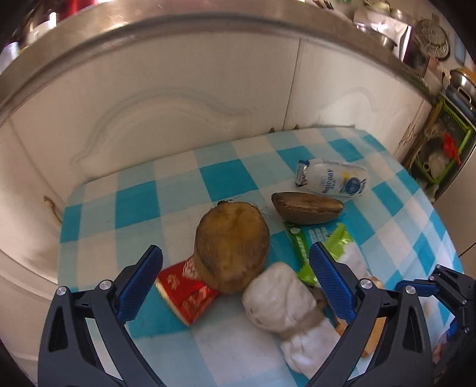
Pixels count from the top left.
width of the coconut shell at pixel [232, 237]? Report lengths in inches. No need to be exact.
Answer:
That'd be about 2 inches.
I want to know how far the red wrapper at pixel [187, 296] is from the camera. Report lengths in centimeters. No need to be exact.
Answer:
I'd say 12 centimeters.
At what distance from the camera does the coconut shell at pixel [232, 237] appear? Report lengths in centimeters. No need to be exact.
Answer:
Estimated at 14 centimeters.
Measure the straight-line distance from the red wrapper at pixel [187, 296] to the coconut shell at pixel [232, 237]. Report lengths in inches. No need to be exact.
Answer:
I get 2 inches.
